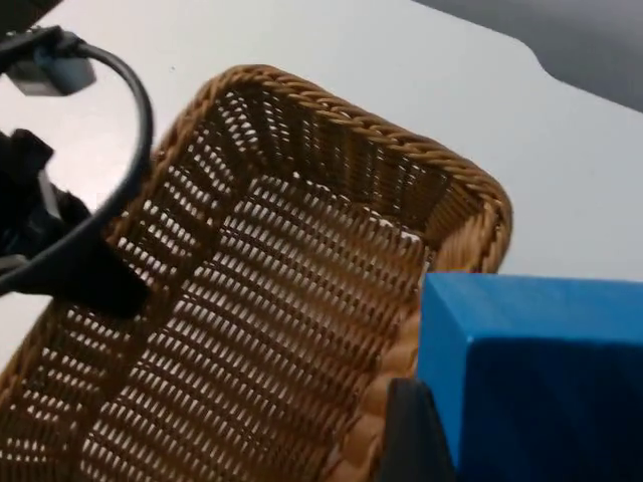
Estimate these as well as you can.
the surface at 106,443 camera depth (cm) ... 41.9
the surface at 212,242 camera depth (cm) ... 48.3
the surface at 246,450 camera depth (cm) ... 40.7
the surface at 323,62 camera depth (cm) ... 59.7
